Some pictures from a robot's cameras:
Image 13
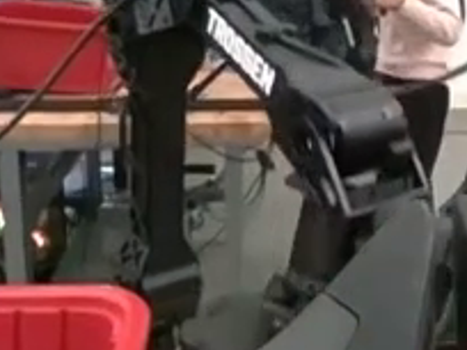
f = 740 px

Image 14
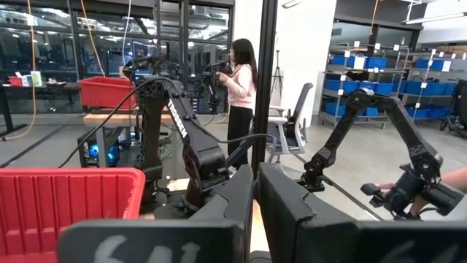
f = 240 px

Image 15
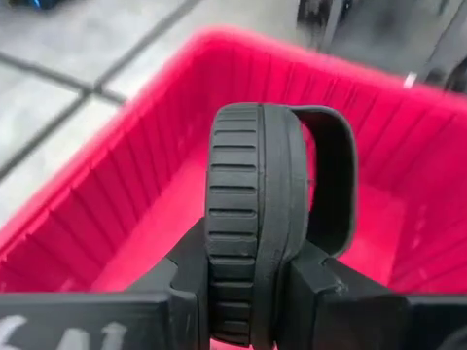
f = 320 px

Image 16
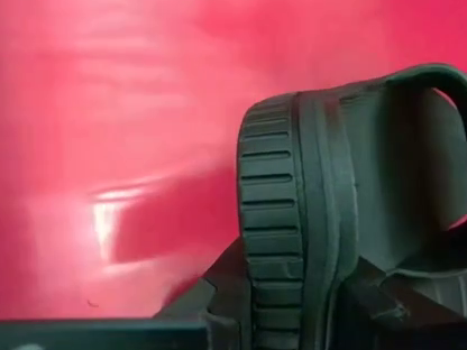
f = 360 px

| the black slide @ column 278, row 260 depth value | 74 mm. |
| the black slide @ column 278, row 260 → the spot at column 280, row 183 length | 16 mm. |
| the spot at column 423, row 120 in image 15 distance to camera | 443 mm. |
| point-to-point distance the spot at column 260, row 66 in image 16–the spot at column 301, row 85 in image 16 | 30 mm. |
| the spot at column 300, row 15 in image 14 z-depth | 4633 mm. |
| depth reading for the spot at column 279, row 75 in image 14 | 5010 mm. |
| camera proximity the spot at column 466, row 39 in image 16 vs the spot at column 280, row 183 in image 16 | The spot at column 280, row 183 in image 16. |
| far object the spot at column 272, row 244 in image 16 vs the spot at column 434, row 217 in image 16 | The spot at column 434, row 217 in image 16. |
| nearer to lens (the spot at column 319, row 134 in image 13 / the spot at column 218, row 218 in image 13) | The spot at column 319, row 134 in image 13. |
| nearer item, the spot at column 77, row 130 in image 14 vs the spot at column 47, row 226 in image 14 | The spot at column 47, row 226 in image 14. |
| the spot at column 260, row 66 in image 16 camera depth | 243 mm. |
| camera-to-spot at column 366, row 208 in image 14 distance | 2478 mm. |
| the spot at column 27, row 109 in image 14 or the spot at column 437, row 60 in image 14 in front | The spot at column 27, row 109 in image 14. |
